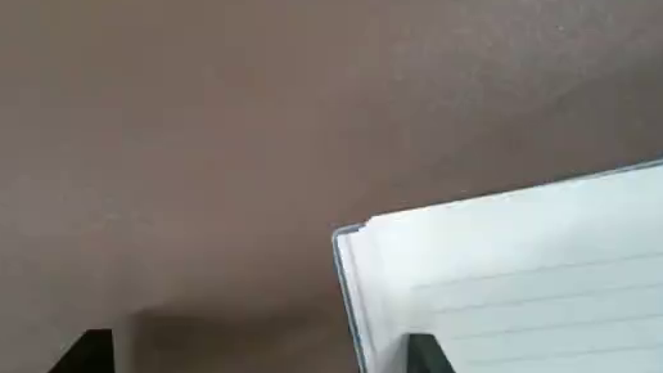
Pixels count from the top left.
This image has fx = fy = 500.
Prompt: How far do the fingertips need to slide left or right to match up with the notebook at (553,291)? [cm] Positive means left.
Response: -8.3

Prompt: Along the viewing direction, how far away is the notebook at (553,291)? [cm]
Response: 13.9

